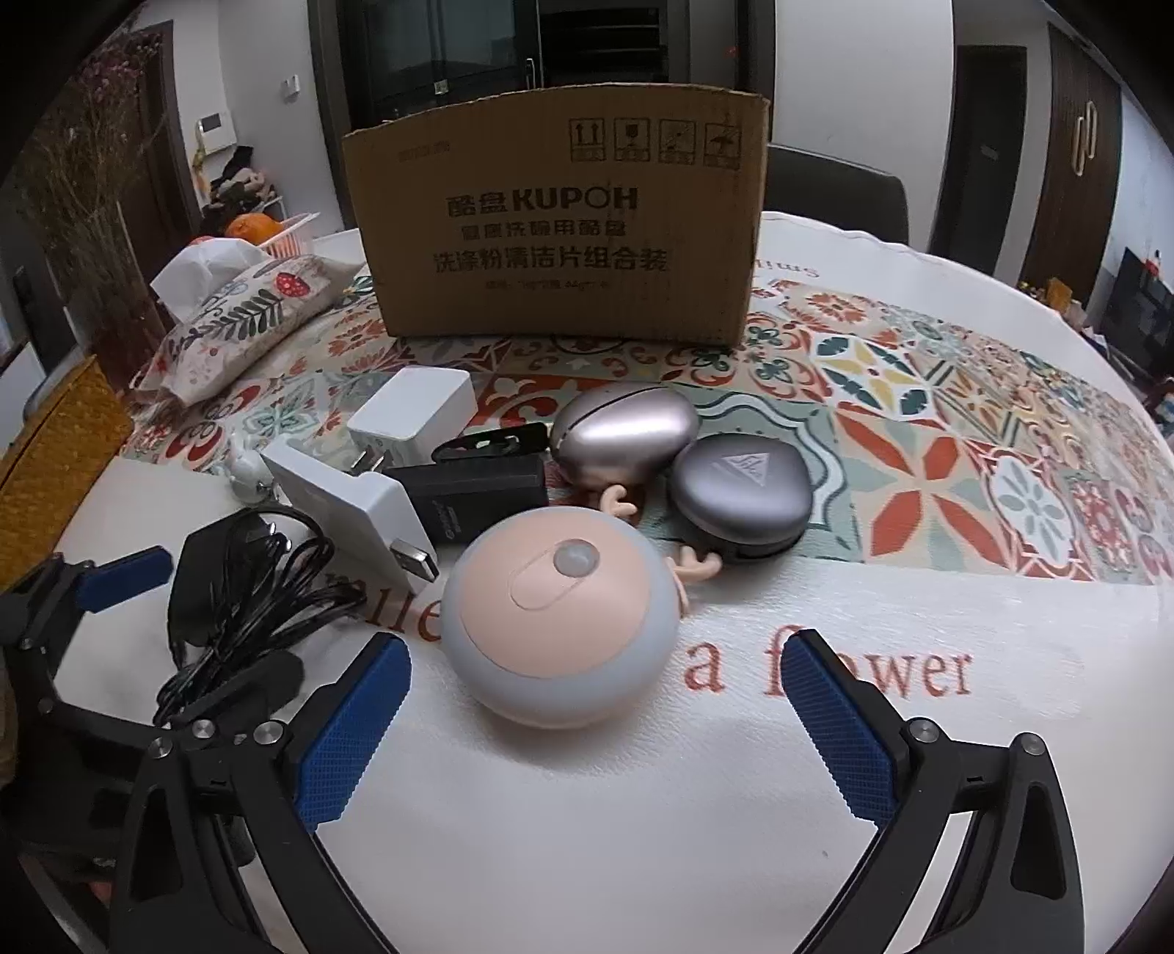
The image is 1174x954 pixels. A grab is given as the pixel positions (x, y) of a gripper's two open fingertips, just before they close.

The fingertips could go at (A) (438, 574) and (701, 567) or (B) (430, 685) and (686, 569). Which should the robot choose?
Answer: B

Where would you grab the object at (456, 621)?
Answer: [[421, 658], [699, 593]]

